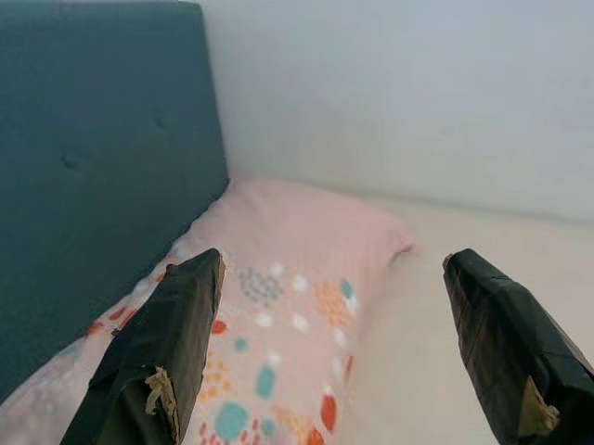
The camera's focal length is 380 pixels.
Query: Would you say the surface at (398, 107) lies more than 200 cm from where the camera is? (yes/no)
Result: no
